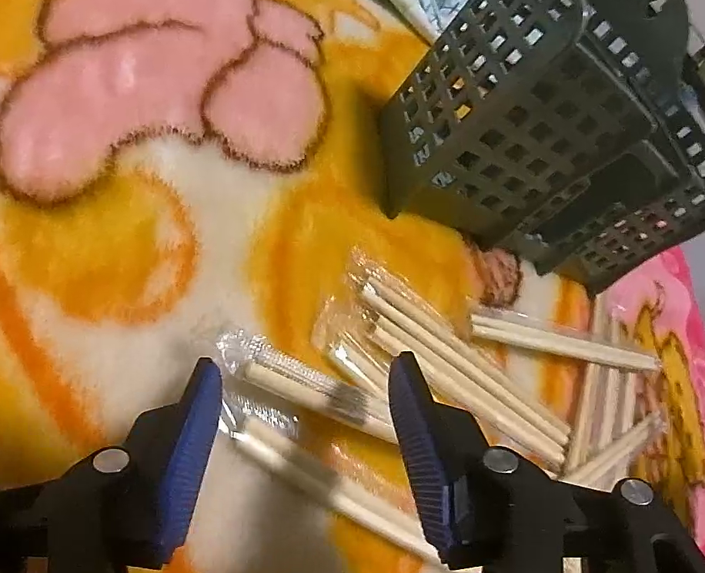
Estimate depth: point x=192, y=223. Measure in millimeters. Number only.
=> 144
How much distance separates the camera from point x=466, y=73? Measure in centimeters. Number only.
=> 17.2
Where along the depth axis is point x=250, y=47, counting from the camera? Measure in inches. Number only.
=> 7.8
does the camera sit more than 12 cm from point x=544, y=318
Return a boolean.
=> True
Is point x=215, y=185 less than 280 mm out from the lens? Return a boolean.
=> True
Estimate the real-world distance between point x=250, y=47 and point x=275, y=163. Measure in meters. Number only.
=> 0.071
